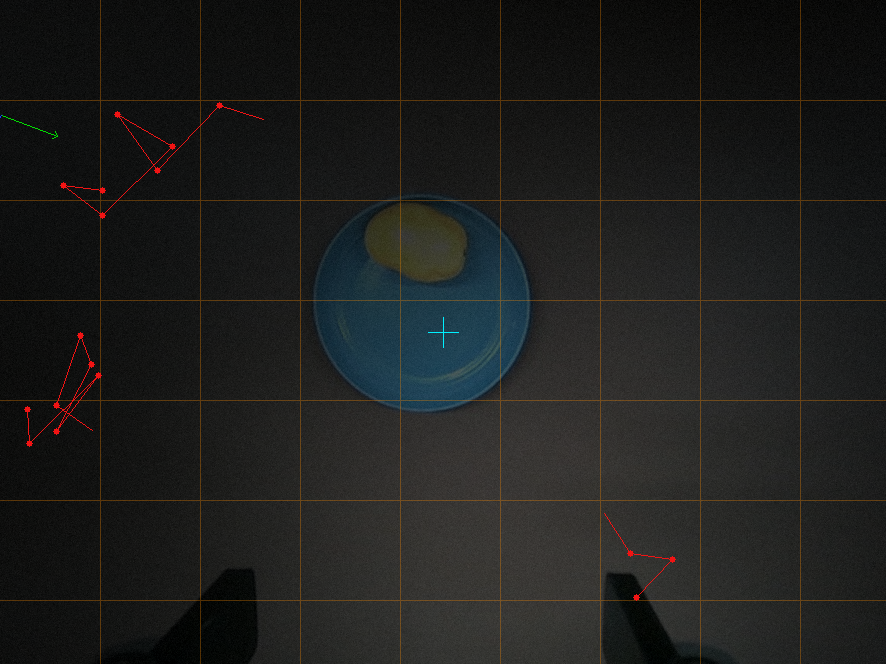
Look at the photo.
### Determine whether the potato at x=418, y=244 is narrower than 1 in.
no

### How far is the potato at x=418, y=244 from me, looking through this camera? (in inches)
19.8 in

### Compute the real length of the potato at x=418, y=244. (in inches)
3.5 in

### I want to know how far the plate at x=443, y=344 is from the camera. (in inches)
22.3 in

